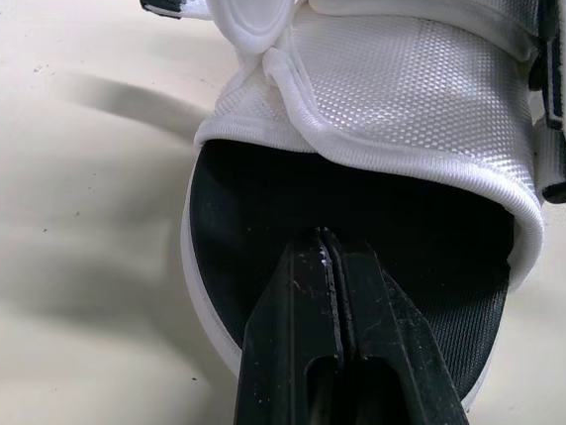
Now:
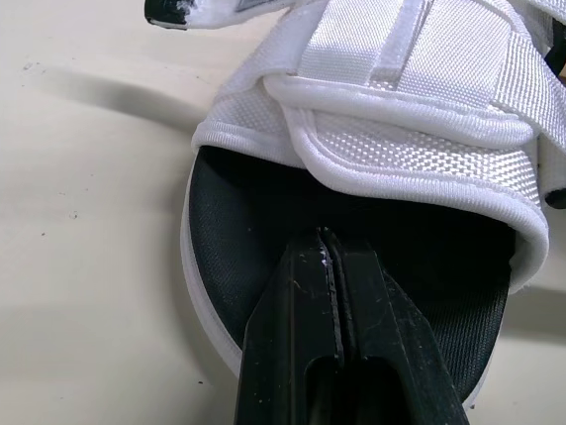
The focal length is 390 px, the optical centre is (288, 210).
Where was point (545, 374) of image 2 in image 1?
[540, 376]
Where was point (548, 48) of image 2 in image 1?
moved
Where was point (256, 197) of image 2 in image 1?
[256, 197]
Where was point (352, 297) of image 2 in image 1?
on the gripper
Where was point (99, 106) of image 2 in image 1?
[105, 107]
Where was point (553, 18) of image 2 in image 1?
moved
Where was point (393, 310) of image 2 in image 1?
on the gripper
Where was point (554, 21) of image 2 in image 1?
moved
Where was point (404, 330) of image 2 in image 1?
on the gripper
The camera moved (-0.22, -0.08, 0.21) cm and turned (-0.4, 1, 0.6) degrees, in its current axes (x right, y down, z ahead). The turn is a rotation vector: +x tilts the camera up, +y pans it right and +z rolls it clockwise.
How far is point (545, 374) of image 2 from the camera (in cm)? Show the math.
In image 1: (540, 376)
Lens distortion: small
With the camera's turn undone = (540, 376) rotated by (0.4, -1, -0.6) degrees = (531, 368)
Disparity in x = 531 − 545 = -14 px
Pixels from centre = 531 − 288 = 243 px
Depth = (focal length × move right − pixels from centre × move ahead) ÷ disparity = (390 × (-0.22) − 243 × 0.21) ÷ (-14) = (-85.8 − 51.03) ÷ (-14) = -136.83 ÷ (-14) = 9.8 cm
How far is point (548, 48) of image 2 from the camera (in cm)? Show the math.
In image 1: it moved, so can't triangulate
Depth ≈ 10.6 cm
